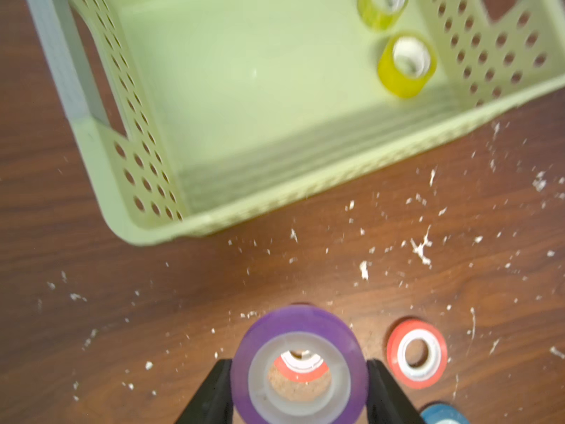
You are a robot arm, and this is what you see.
* **the spot at x=256, y=117 camera range (cm):** 21.4
* **the spot at x=506, y=267 camera range (cm):** 20.8
* **the spot at x=391, y=130 camera range (cm):** 22.0
* **the spot at x=309, y=241 camera range (cm):** 20.4
* **the spot at x=96, y=334 camera range (cm):** 18.9
* **the spot at x=548, y=270 camera range (cm):** 21.0
* **depth to the spot at x=237, y=390 (cm):** 7.8
